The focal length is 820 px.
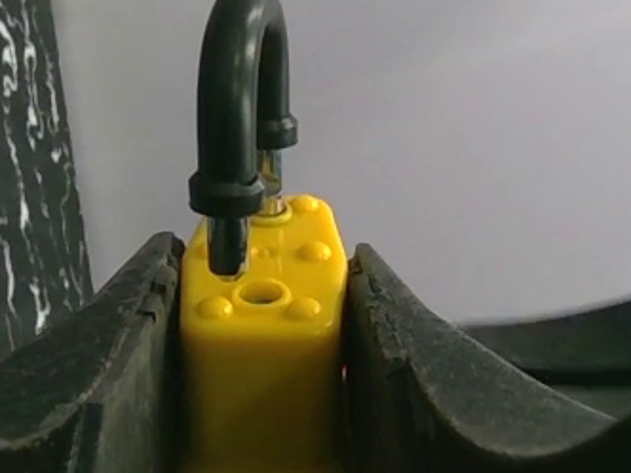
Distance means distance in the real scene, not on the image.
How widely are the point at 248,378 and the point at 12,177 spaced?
666mm

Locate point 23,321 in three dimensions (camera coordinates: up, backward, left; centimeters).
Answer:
(-7.2, -69.6, 24.8)

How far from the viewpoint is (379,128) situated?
0.812 meters

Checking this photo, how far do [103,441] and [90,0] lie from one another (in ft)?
2.983

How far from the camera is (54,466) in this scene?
0.066 m

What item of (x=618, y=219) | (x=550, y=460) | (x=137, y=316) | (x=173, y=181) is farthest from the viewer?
(x=173, y=181)

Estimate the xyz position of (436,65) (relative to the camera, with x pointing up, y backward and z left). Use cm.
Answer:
(16.9, -80.2, -11.8)

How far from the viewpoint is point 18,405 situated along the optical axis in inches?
2.99

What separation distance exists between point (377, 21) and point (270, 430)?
747 millimetres

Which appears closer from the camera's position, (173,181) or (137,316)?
(137,316)

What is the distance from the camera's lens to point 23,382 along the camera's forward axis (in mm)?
83

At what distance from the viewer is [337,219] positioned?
81.4 cm

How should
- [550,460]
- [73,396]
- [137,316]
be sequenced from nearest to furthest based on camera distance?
1. [550,460]
2. [73,396]
3. [137,316]

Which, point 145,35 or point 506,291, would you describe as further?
point 145,35

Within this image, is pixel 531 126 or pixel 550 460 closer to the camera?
pixel 550 460

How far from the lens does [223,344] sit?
0.379 ft

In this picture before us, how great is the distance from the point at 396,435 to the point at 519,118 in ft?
2.368

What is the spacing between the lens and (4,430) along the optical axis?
68mm

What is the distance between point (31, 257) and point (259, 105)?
65.3 centimetres

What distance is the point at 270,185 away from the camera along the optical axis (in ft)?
0.420

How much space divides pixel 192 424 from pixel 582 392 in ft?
0.375

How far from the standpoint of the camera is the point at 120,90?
88.8cm

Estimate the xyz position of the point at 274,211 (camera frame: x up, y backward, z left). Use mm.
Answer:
(4, -134, 7)
